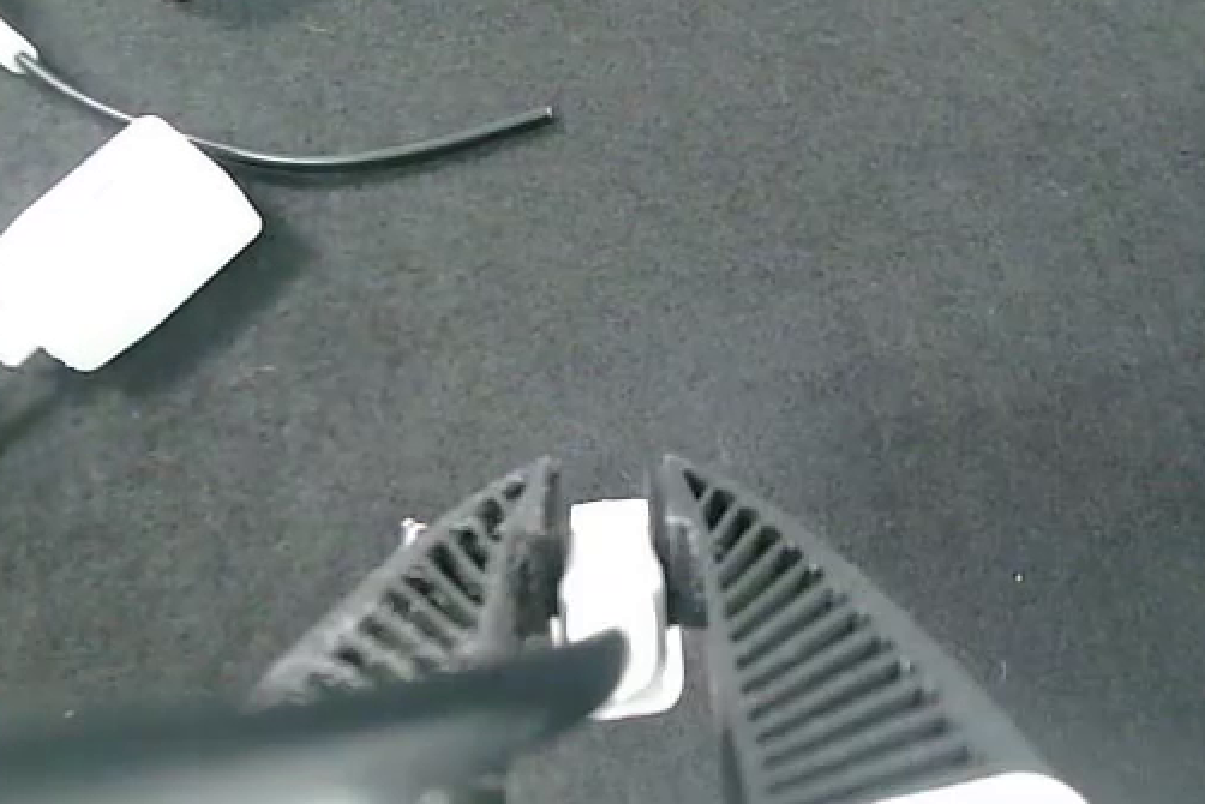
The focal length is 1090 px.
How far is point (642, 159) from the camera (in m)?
0.237
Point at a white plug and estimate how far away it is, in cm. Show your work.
Pixel: (147, 219)
Endpoints: (47, 195), (160, 323)
Apparent span = √((160 − 47)² + (323 − 195)²) = 171 px
True span ≈ 3.4 cm
Depth = focal length × true span ÷ apparent span = 1090 × 3.4 ÷ 171 = 21.7 cm
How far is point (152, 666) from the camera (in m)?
0.203
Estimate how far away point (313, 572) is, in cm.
20.8
